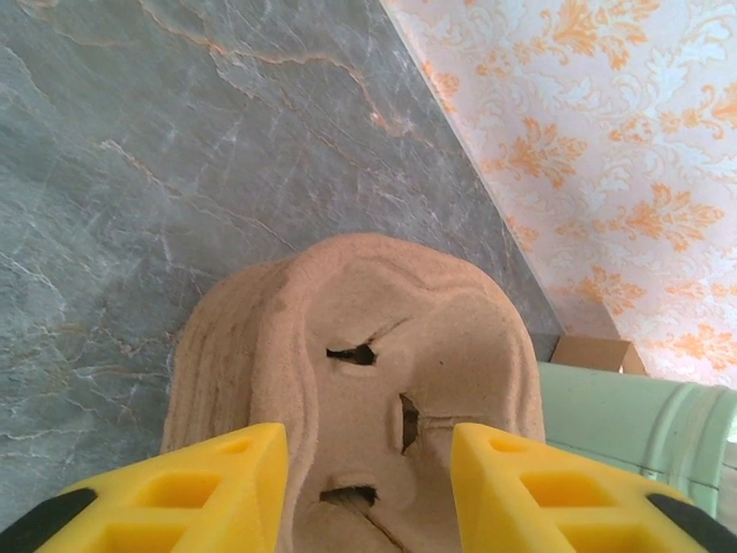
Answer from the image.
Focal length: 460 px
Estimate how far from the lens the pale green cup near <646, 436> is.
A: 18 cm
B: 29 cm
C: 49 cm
A
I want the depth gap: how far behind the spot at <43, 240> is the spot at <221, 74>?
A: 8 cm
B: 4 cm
B
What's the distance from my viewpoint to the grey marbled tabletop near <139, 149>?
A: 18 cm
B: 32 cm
A
